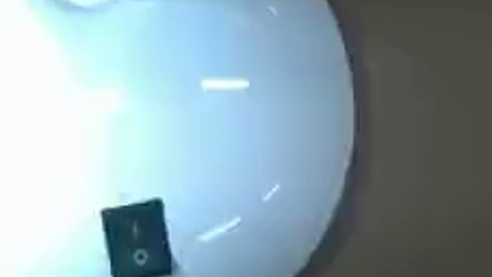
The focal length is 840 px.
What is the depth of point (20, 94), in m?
0.226
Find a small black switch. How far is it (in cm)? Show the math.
Position in the image: (137, 241)
Edges: (107, 247), (167, 238)
Span in the image = √((167 - 107)² + (247 - 238)²) = 61 px
Physical span ≈ 1.5 cm
Distance = focal length × physical span / span in the image = 840 × 1.5 / 61 = 20.7 cm
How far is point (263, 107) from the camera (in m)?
0.232
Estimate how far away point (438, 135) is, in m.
0.248
